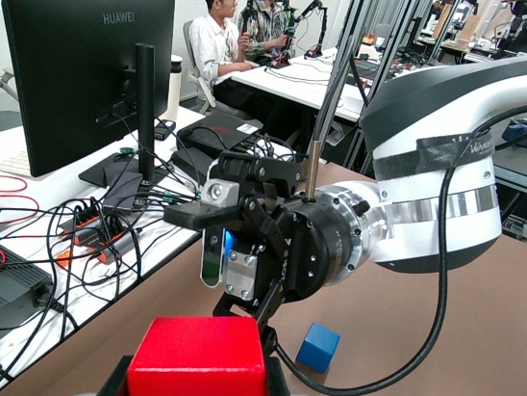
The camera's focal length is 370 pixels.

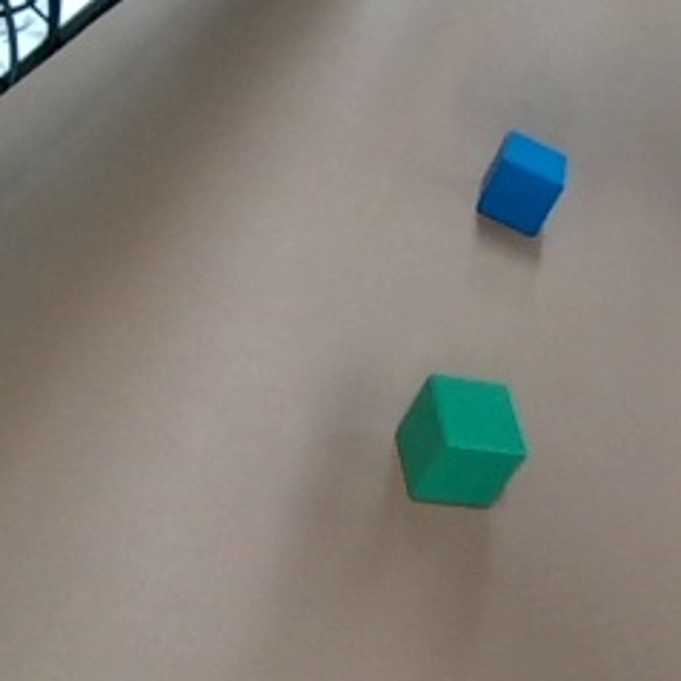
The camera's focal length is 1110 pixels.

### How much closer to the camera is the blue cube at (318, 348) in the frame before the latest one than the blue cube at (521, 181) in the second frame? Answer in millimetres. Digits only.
220

